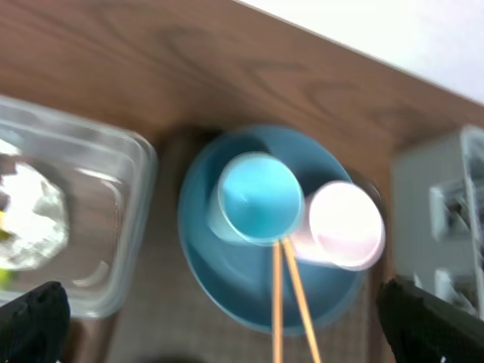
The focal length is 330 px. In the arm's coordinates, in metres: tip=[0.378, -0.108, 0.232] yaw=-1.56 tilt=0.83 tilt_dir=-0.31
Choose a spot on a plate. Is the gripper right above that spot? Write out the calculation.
Plate: pixel (231, 267)
Going straight down, the gripper lands at: (137, 291)
Error right in the image ≈ 0.093 m
Error up in the image ≈ 0.025 m
Image right, in the arm's axes = (cos(yaw), sin(yaw)) = (cos(-1.56), sin(-1.56)) = (0.011, -1.000)
Image up, in the arm's axes = (-sin(yaw), cos(yaw)) = (1.000, 0.011)
Move = error right × image right + error up × image up = 0.093 × (0.011, -1.000) + 0.025 × (1.000, 0.011) = (0.026, -0.093) m
New position = tip + move = (0.378, -0.108) + (0.026, -0.093) = (0.404, -0.201) m
Distance to move = √(0.026² + (-0.093)²) = 0.097 m
Lined up (within 0.02 m)? 0.097 ≥ 0.02, so no
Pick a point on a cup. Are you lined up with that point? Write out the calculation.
Cup: pixel (255, 210)
Going straight down, the gripper lands at: (137, 291)
Error right in the image ≈ 0.096 m
Error up in the image ≈ 0.074 m
Image right, in the arm's axes = (cos(yaw), sin(yaw)) = (cos(-1.56), sin(-1.56)) = (0.011, -1.000)
Image up, in the arm's axes = (-sin(yaw), cos(yaw)) = (1.000, 0.011)
Move = error right × image right + error up × image up = 0.096 × (0.011, -1.000) + 0.074 × (1.000, 0.011) = (0.075, -0.095) m
New position = tip + move = (0.378, -0.108) + (0.075, -0.095) = (0.453, -0.203) m
Distance to move = √(0.075² + (-0.095)²) = 0.121 m
Lined up (within 0.02 m)? 0.121 ≥ 0.02, so no
